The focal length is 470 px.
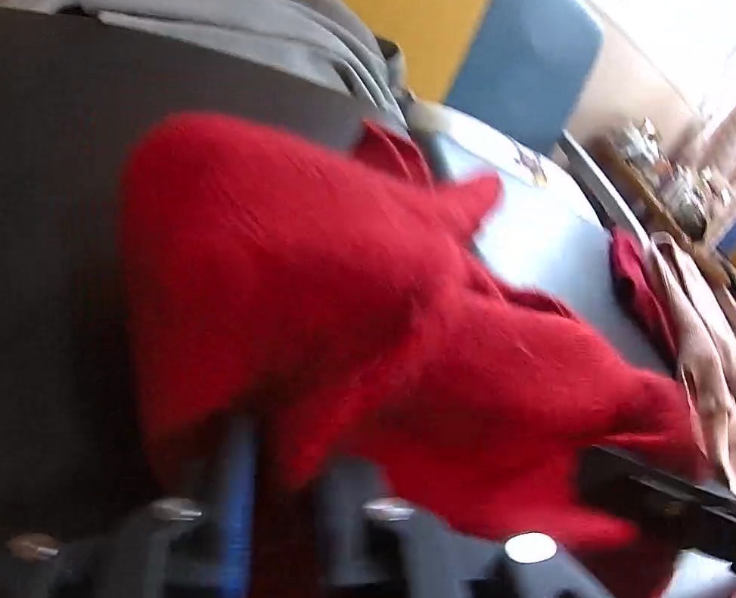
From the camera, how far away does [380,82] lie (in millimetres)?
801

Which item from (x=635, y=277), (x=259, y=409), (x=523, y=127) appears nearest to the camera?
(x=259, y=409)

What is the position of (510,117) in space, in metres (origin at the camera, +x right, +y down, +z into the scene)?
(0.367, -0.439, 1.055)

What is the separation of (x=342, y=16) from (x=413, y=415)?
85.2 centimetres

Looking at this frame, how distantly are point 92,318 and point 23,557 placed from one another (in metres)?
0.138

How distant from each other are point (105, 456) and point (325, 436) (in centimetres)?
9.3

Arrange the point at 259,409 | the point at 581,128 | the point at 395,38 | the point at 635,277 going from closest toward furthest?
the point at 259,409 → the point at 635,277 → the point at 395,38 → the point at 581,128

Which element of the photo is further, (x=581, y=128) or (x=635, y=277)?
(x=581, y=128)

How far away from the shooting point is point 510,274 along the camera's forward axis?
37.9cm

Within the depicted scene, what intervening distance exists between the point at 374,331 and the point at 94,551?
3.25 inches

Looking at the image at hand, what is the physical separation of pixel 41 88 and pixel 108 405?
259 mm

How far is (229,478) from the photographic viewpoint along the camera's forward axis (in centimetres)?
8.3

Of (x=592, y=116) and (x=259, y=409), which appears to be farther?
(x=592, y=116)

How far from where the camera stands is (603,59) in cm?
126.9

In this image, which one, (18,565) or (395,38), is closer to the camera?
(18,565)

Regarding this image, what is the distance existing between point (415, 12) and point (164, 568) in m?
1.042

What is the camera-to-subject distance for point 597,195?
101.8 centimetres

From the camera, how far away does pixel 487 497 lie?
0.503ft

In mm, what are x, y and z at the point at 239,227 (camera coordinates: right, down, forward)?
(-34, -19, 119)

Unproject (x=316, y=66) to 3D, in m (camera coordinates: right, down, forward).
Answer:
(-0.069, -0.367, 0.668)

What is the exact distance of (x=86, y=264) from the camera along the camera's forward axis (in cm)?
18.6

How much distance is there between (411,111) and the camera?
2.941 ft

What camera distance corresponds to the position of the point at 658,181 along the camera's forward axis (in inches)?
53.00
